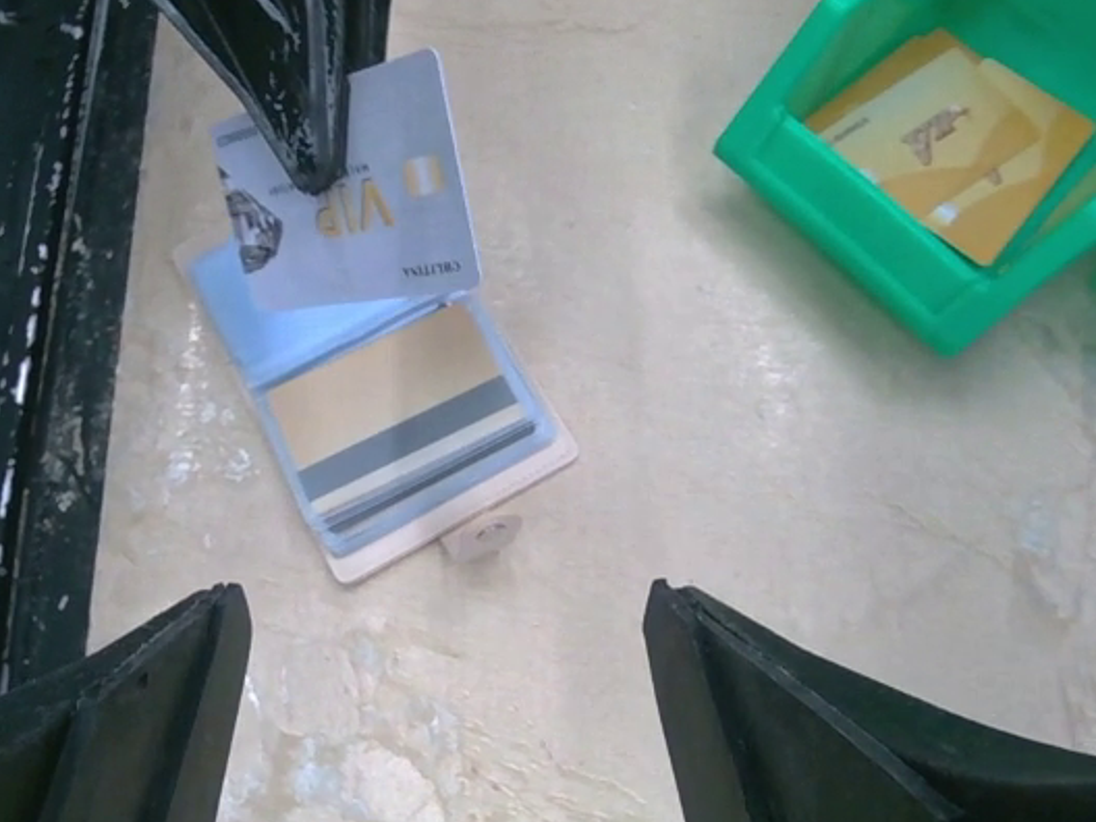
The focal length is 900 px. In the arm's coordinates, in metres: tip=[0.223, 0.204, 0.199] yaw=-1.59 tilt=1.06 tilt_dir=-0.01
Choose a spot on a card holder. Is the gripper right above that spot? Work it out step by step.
Card holder: at (409, 426)
Spot straight below the gripper: (459, 678)
Error right in the image ≈ -0.017 m
Error up in the image ≈ 0.091 m
Image right, in the arm's axes = (cos(yaw), sin(yaw)) = (cos(-1.59), sin(-1.59)) = (-0.019, -1.000)
Image up, in the arm's axes = (-sin(yaw), cos(yaw)) = (1.000, -0.019)
Move = error right × image right + error up × image up = -0.017 × (-0.019, -1.000) + 0.091 × (1.000, -0.019) = (0.091, 0.015) m
Target = tip + move = (0.223, 0.204) + (0.091, 0.015) = (0.314, 0.219) m
Distance to move = √(0.091² + 0.015²) = 0.092 m
Lined up (within 0.02 m)? 0.092 ≥ 0.02, so no
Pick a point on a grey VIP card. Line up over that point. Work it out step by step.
Grey VIP card: at (362, 243)
Spot straight below the gripper: (459, 678)
Error right in the image ≈ -0.022 m
Error up in the image ≈ 0.100 m
Image right, in the arm's axes = (cos(yaw), sin(yaw)) = (cos(-1.59), sin(-1.59)) = (-0.019, -1.000)
Image up, in the arm's axes = (-sin(yaw), cos(yaw)) = (1.000, -0.019)
Move = error right × image right + error up × image up = -0.022 × (-0.019, -1.000) + 0.100 × (1.000, -0.019) = (0.100, 0.020) m
Target = tip + move = (0.223, 0.204) + (0.100, 0.020) = (0.323, 0.224) m
Distance to move = √(0.100² + 0.020²) = 0.102 m
Already lined up (within 0.02 m)? 0.102 ≥ 0.02, so no
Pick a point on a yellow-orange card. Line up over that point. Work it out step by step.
Yellow-orange card: at (941, 129)
Spot straight below the gripper: (459, 678)
Error right in the image ≈ 0.206 m
Error up in the image ≈ 0.218 m
Image right, in the arm's axes = (cos(yaw), sin(yaw)) = (cos(-1.59), sin(-1.59)) = (-0.019, -1.000)
Image up, in the arm's axes = (-sin(yaw), cos(yaw)) = (1.000, -0.019)
Move = error right × image right + error up × image up = 0.206 × (-0.019, -1.000) + 0.218 × (1.000, -0.019) = (0.214, -0.210) m
Target = tip + move = (0.223, 0.204) + (0.214, -0.210) = (0.437, -0.006) m
Distance to move = √(0.214² + (-0.210)²) = 0.300 m
Already lined up (within 0.02 m)? 0.300 ≥ 0.02, so no
